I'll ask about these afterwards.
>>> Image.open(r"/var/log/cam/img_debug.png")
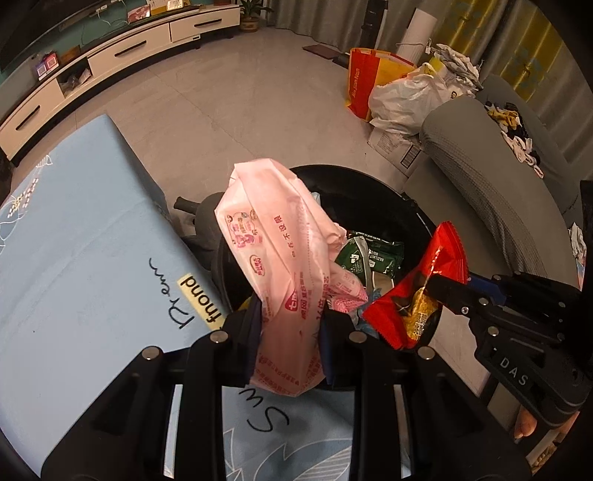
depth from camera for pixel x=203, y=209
416 mm
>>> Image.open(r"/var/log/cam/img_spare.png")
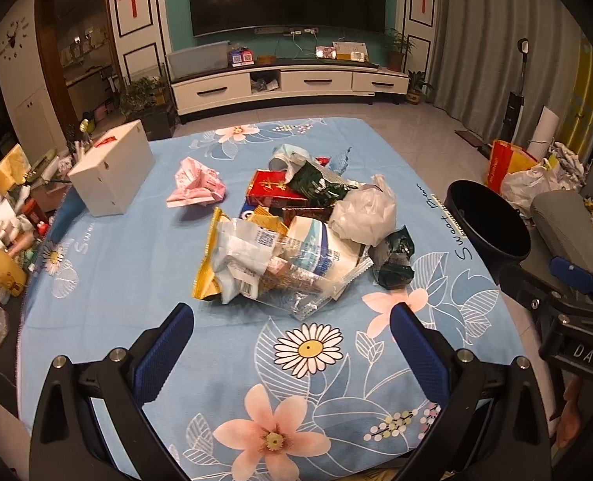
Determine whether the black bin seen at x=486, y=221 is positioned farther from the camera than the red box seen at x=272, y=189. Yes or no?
yes
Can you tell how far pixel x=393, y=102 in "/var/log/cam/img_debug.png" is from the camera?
655 mm
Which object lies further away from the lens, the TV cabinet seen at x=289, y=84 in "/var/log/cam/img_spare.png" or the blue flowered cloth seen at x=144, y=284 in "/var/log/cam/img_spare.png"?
the TV cabinet
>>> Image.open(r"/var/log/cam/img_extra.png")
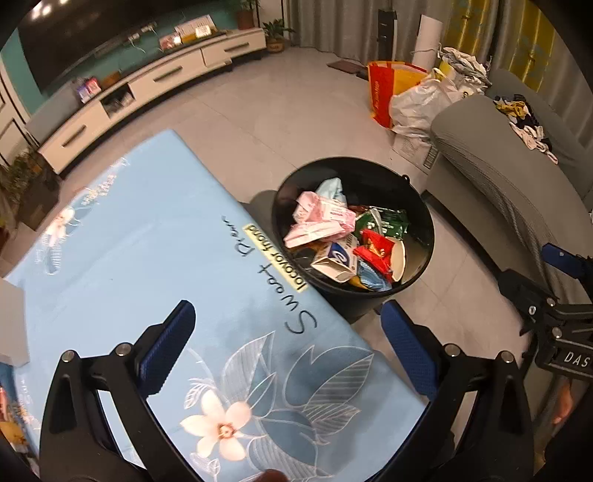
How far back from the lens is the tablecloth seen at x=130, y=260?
279 mm
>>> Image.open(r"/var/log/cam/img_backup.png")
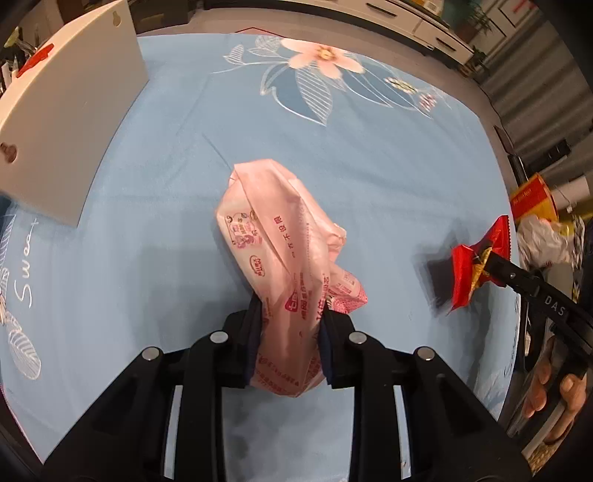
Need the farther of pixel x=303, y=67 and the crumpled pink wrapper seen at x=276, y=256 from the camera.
pixel x=303, y=67
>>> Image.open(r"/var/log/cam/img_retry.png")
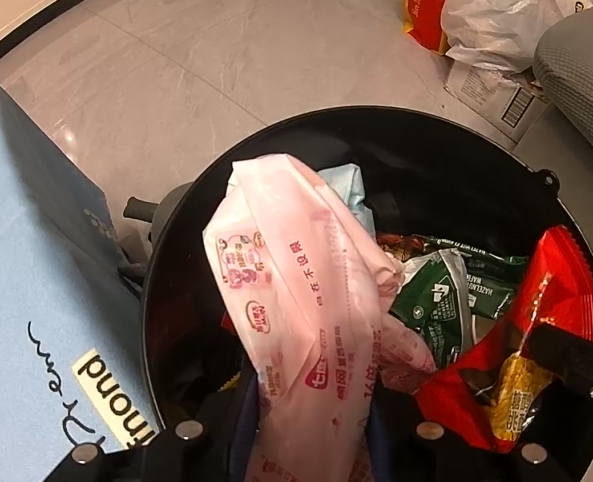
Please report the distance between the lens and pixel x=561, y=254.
99 mm
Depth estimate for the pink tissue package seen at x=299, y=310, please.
109 mm
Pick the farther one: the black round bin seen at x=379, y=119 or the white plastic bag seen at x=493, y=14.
the white plastic bag
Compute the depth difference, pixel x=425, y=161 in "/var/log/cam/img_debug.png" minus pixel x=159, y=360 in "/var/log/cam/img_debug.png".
477 mm
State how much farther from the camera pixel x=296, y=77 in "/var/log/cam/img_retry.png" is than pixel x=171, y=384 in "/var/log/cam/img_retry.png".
689 mm
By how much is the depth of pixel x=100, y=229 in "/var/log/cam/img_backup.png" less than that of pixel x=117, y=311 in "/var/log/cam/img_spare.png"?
118 mm
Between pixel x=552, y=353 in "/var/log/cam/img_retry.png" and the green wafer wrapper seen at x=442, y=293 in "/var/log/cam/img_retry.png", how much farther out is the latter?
119 mm
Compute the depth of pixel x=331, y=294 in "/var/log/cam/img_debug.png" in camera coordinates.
128 mm
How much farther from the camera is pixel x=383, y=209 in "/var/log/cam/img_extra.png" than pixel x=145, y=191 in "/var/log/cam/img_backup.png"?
208 mm
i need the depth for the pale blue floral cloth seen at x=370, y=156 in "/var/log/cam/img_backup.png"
190 mm
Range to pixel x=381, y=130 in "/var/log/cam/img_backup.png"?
201 mm
